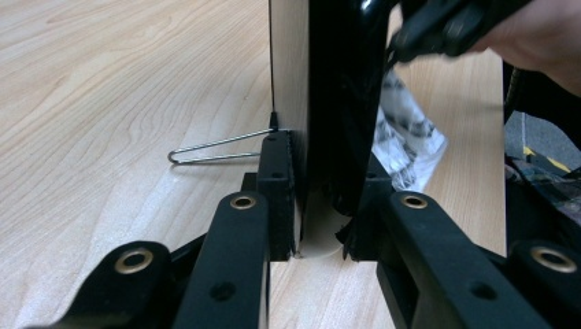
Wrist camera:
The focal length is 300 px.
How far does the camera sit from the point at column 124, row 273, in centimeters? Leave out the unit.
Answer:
5.7
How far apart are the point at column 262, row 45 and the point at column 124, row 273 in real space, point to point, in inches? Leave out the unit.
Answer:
11.1
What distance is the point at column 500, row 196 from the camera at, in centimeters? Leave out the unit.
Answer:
25.2
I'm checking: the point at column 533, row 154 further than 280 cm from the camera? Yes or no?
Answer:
no
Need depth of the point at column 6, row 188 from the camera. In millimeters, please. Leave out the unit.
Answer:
170
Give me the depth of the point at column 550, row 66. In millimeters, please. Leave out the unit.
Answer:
197
